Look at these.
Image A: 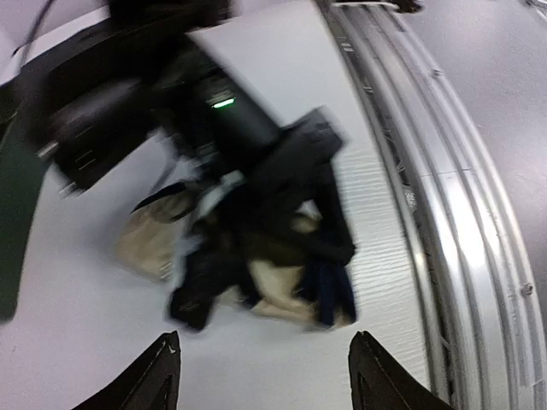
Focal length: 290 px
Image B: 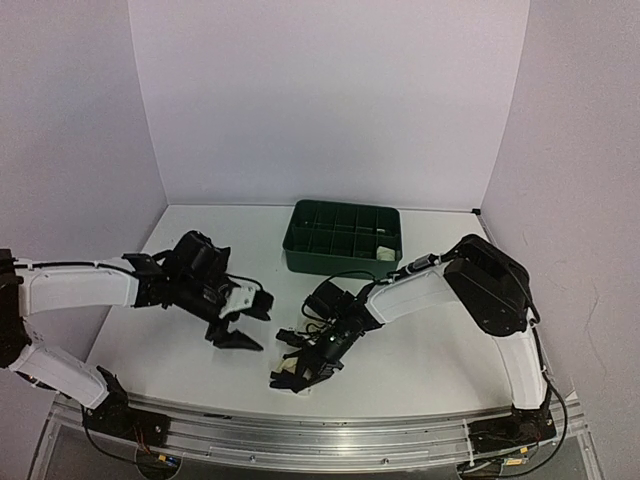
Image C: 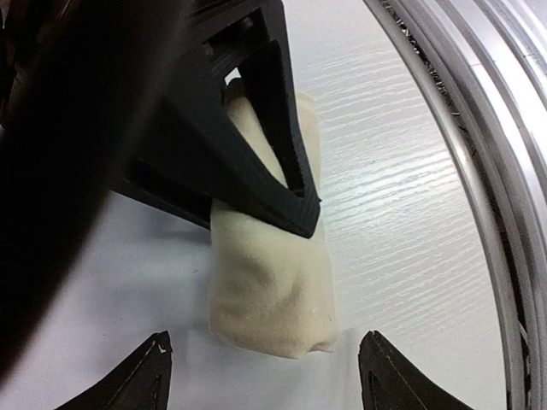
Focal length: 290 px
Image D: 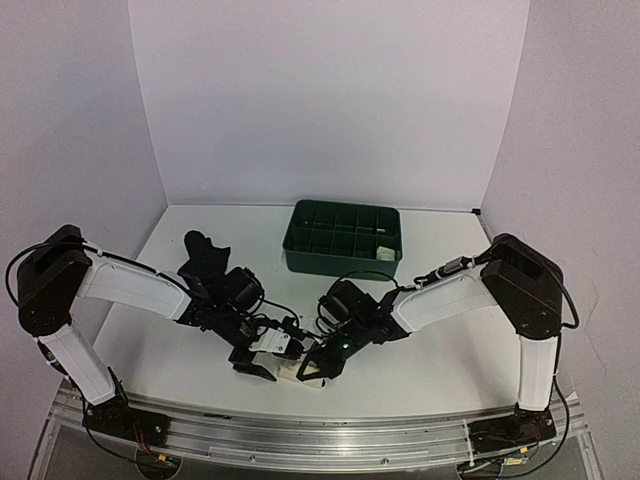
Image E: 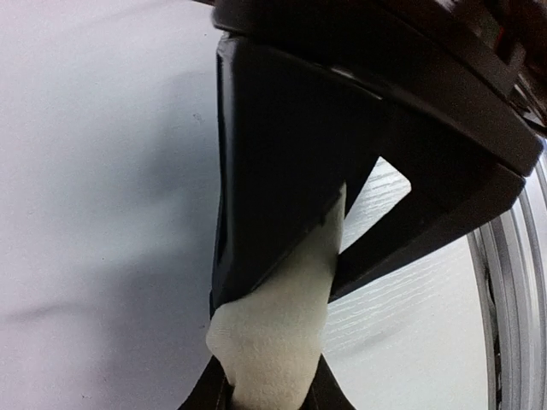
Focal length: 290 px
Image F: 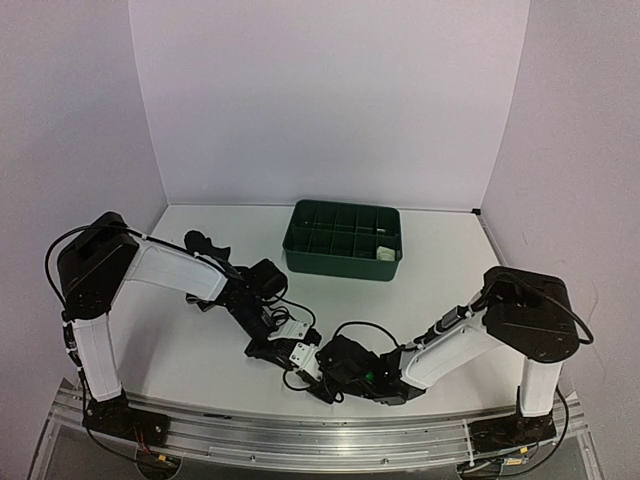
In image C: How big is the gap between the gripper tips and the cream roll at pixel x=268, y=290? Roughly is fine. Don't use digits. Thirty millimetres
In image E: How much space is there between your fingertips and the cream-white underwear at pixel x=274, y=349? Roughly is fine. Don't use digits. Thirty-six millimetres
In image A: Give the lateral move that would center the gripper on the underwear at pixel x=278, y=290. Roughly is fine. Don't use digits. Right nine millimetres
